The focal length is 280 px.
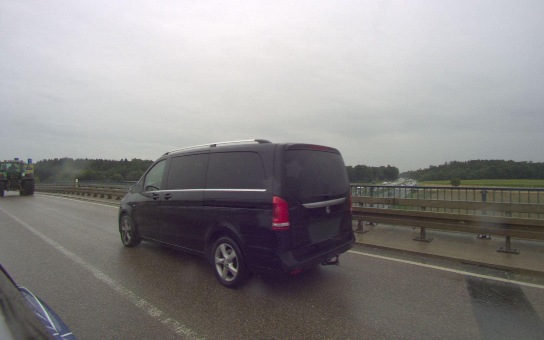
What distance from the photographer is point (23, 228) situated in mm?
7522

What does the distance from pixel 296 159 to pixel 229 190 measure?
100 centimetres

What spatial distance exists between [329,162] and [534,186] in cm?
507

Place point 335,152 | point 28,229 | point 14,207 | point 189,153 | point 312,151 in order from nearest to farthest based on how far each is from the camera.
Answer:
point 335,152
point 312,151
point 189,153
point 28,229
point 14,207

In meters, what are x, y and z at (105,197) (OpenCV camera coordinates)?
(-9.83, 1.67, 17.10)

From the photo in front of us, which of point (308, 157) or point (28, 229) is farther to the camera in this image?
point (28, 229)

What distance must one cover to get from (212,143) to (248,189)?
1.25 meters

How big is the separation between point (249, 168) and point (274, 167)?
27 centimetres

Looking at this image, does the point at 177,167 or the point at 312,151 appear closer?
the point at 312,151

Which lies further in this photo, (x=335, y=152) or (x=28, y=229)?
(x=28, y=229)

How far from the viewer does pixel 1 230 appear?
7.39 meters

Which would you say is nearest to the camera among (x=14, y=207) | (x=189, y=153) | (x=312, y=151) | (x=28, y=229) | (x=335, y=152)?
(x=335, y=152)

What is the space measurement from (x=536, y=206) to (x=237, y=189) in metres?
4.84

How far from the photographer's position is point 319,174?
8.95 feet

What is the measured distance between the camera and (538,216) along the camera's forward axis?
5172 mm

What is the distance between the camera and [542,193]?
5.17m

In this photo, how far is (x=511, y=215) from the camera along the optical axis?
461 cm

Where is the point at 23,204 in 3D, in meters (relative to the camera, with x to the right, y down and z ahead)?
(-12.18, 1.72, 14.06)

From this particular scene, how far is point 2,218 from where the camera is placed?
9329 mm

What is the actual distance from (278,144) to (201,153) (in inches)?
61.9

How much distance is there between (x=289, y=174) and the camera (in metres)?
2.96

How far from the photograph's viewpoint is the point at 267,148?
2.93m

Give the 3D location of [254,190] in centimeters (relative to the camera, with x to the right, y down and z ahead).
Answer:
(-16, 25, 330)
